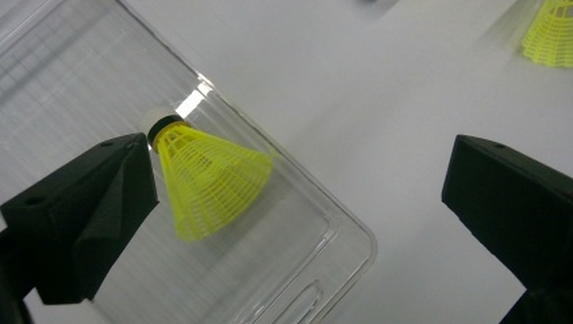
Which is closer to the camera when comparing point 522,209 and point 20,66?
point 522,209

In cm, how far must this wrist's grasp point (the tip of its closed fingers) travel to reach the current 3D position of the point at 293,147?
9.5

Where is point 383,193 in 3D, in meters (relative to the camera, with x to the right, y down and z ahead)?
(0.066, 0.022, 0.203)

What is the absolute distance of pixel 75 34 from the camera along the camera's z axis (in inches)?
7.97

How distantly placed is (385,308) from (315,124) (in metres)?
0.133

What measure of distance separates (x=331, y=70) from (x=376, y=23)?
0.049m

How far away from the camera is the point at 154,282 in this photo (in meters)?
0.191

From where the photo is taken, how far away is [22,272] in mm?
55

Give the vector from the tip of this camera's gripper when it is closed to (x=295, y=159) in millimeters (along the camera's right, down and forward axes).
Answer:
(1, 3, 94)

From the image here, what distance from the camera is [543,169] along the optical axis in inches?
2.72

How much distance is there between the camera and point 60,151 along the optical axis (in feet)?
0.642

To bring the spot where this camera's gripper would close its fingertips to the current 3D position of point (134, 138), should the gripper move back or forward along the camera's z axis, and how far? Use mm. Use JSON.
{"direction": "back", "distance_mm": 25}

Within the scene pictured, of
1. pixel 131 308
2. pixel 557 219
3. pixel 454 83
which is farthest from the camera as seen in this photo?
pixel 454 83

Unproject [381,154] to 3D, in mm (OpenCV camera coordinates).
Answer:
(66, -5, 205)

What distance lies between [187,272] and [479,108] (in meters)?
0.233

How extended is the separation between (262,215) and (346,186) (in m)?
0.060

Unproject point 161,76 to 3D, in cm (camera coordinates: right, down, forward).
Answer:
(-8.7, -6.0, 20.3)

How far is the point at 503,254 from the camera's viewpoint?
73 mm

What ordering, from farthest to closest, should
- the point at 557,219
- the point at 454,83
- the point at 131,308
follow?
the point at 454,83
the point at 131,308
the point at 557,219

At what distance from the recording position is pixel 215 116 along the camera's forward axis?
0.662 ft

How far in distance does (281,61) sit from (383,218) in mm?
130

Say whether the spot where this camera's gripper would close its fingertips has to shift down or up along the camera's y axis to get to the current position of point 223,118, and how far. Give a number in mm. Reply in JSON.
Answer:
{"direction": "up", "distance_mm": 26}

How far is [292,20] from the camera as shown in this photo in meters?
0.210

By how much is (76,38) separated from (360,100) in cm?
20.3

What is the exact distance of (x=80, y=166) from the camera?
0.218ft

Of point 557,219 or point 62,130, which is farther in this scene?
point 62,130
